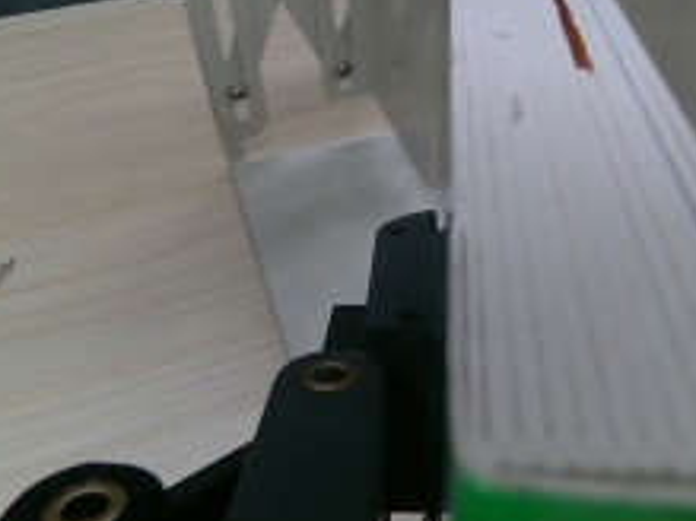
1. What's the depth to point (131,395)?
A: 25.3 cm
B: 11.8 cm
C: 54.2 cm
A
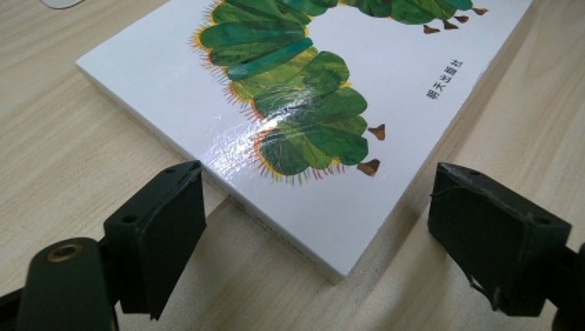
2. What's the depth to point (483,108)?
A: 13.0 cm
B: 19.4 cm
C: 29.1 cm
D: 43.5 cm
A
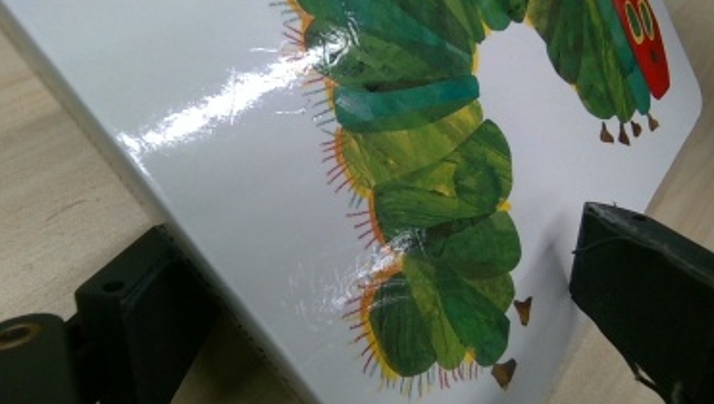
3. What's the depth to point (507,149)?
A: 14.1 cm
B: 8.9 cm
B
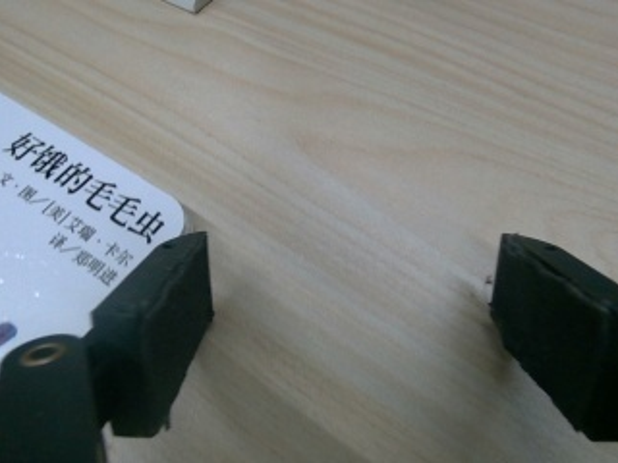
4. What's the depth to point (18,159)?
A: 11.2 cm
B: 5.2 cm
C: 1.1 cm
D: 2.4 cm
A
